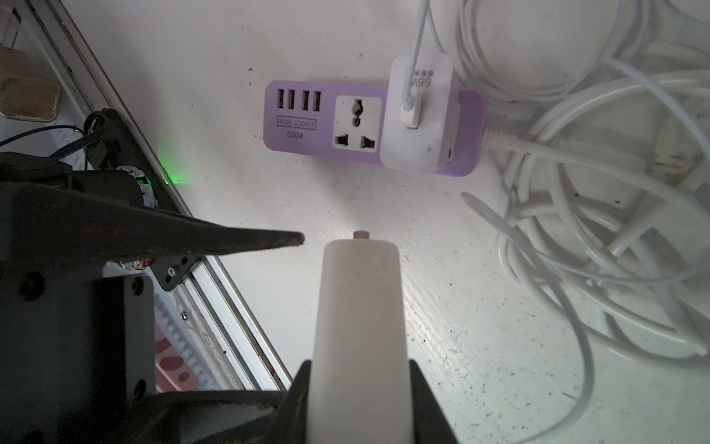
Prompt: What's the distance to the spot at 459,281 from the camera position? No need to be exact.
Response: Estimated at 9 in.

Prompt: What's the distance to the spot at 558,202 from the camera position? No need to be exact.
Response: Estimated at 7 in.

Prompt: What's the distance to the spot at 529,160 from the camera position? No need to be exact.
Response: Estimated at 7 in.

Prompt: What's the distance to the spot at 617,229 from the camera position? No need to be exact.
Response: Estimated at 7 in.

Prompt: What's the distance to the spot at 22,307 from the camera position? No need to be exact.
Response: Estimated at 3 in.

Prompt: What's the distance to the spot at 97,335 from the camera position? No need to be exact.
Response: Estimated at 5 in.

